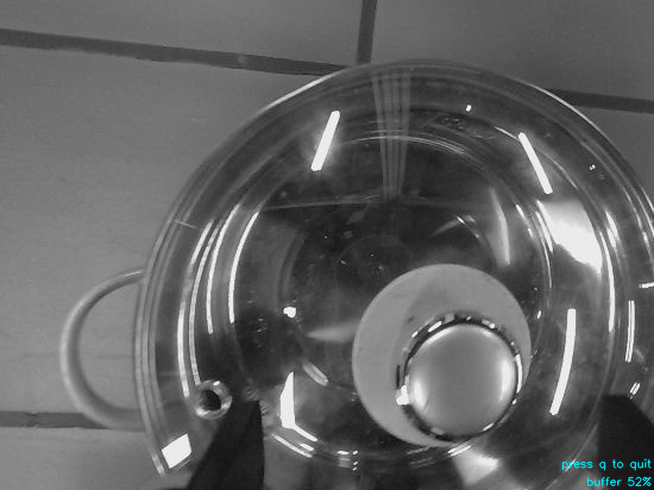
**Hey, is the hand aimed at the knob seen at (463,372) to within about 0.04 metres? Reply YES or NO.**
YES.

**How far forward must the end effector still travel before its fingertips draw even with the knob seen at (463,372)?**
0.025 metres.

